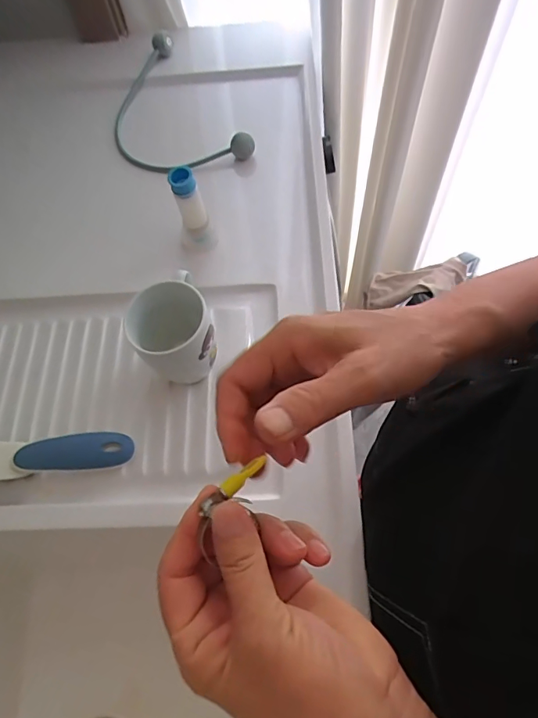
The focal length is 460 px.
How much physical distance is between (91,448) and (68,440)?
2.7 centimetres

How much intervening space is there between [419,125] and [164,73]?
1.486 feet

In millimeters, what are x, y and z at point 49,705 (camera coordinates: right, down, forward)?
(-254, 401, 532)

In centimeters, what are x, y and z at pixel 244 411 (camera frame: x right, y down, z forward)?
(-1.3, 2.7, 23.8)

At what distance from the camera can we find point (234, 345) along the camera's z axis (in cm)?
56.3

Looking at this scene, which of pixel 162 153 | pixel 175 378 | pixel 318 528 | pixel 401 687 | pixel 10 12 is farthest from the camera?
pixel 162 153

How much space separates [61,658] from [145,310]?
1.426ft

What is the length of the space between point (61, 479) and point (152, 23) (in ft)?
2.441

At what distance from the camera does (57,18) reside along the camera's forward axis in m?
0.748

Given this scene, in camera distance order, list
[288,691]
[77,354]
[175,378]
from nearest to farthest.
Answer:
1. [288,691]
2. [175,378]
3. [77,354]

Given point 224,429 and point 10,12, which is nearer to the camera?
point 224,429

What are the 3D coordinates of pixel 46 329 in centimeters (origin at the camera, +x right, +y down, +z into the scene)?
(-27.0, -3.6, 56.0)

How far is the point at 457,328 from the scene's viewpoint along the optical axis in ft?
0.775

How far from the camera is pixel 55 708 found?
0.533m

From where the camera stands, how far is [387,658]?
208 millimetres

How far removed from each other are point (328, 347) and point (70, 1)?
32.17 inches

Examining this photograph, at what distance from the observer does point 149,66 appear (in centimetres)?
75.6

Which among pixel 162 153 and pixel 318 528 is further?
pixel 162 153

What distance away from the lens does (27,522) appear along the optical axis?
17.62 inches

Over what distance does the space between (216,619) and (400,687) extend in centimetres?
8.5

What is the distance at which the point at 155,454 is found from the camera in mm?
478

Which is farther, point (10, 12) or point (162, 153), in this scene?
point (162, 153)

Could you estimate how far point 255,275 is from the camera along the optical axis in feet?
3.689
